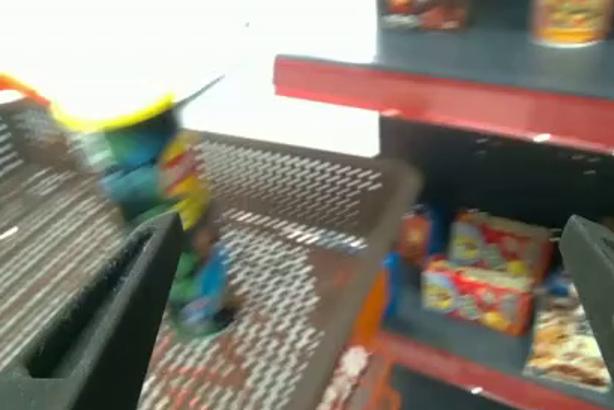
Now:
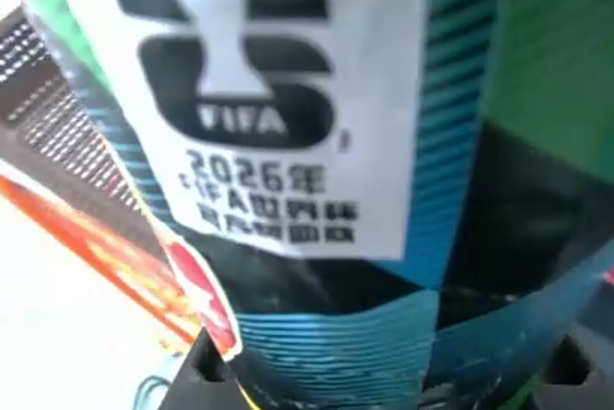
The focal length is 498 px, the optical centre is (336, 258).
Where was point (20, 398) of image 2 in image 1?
out of view
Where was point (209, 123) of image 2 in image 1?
moved
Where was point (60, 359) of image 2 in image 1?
out of view
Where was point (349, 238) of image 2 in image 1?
out of view
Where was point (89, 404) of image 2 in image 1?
out of view
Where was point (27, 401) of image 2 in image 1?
out of view
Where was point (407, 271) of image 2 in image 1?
out of view
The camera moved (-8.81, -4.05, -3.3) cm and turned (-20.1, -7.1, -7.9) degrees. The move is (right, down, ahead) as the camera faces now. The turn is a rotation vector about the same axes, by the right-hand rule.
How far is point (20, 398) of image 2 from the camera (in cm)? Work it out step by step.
In image 1: out of view, so can't triangulate
Depth ≈ 119.6 cm
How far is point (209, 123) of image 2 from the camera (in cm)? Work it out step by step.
In image 1: it moved, so can't triangulate
Depth ≈ 3.9 cm
